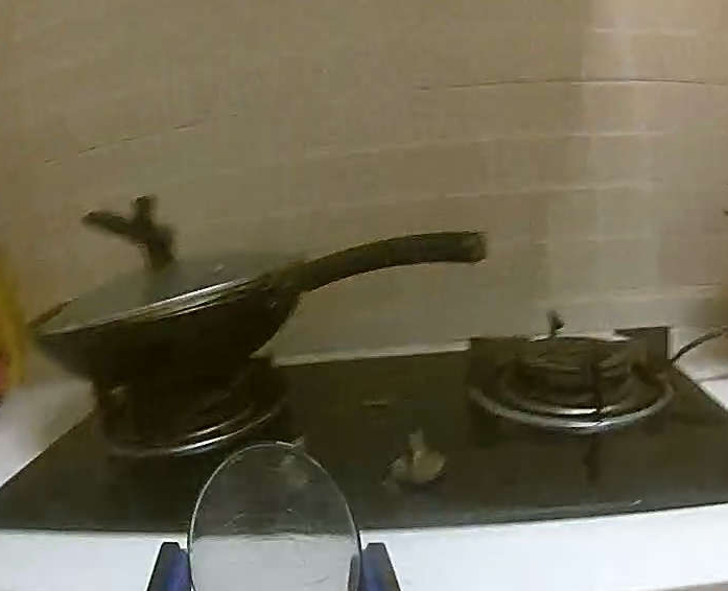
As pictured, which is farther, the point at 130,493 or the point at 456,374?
the point at 456,374

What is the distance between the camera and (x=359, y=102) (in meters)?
0.865

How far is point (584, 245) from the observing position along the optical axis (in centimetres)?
87.7

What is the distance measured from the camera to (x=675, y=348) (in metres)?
0.783

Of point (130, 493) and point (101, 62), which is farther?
point (101, 62)

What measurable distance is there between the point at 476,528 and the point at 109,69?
819 mm

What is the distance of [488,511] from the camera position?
434 mm

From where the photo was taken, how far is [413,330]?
3.024ft

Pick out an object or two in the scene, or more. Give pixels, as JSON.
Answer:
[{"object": "clear spoon", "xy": [277, 569]}]

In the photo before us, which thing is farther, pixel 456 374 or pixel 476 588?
pixel 456 374

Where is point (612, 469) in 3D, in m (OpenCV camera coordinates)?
(0.202, 0.130, 0.473)

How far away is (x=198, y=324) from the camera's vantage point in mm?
545

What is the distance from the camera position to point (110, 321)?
0.523 m

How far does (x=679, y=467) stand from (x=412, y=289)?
0.507 m

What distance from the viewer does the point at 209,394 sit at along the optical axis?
2.143ft

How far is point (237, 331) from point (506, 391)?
0.267 metres

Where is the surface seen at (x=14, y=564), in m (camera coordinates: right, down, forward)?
(-0.271, 0.203, 0.413)

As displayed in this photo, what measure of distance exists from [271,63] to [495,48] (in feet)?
1.013
